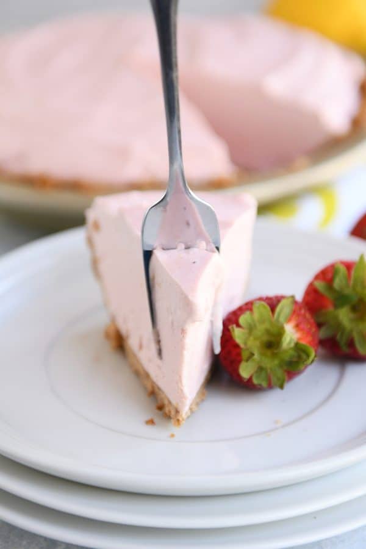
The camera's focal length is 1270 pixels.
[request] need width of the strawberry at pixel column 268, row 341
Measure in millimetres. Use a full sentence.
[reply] The real-world width of the strawberry at pixel column 268, row 341 is close to 33 millimetres.
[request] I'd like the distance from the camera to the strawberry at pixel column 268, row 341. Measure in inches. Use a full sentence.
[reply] Looking through the camera, the strawberry at pixel column 268, row 341 is about 16.4 inches away.
